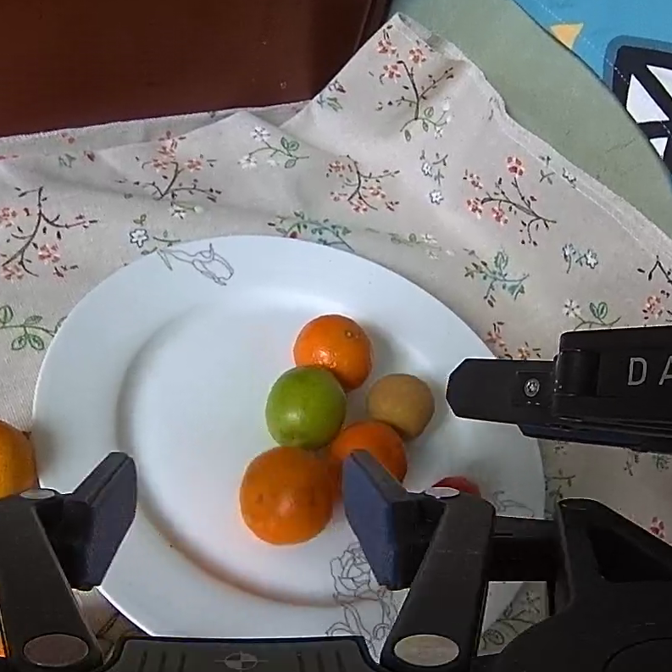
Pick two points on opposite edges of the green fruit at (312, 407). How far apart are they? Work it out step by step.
Real size ~ 2.9 cm
Opposite edges: (266, 402), (345, 412)
Size in pixels = sqrt((345 - 266)**2 + (412 - 402)**2) = 80 px
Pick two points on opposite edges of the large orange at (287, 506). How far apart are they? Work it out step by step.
Real size ~ 3.2 cm
Opposite edges: (287, 447), (287, 543)
Size in pixels = 543 - 447 = 96 px
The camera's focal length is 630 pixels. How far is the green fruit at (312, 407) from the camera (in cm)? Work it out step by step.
Distance from the camera = focal length * real size / size in pixels = 630 * 2.9 / 80 = 22.8 cm
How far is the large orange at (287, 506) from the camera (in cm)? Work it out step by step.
Distance from the camera = focal length * real size / size in pixels = 630 * 3.2 / 96 = 21.0 cm
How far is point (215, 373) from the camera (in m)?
0.254
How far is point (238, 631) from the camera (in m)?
0.177
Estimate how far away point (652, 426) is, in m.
0.107
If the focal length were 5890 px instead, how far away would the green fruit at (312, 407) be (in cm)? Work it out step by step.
Distance from the camera = focal length * real size / size in pixels = 5890 * 2.9 / 80 = 213.5 cm
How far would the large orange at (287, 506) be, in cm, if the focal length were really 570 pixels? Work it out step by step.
Distance from the camera = focal length * real size / size in pixels = 570 * 3.2 / 96 = 19.0 cm
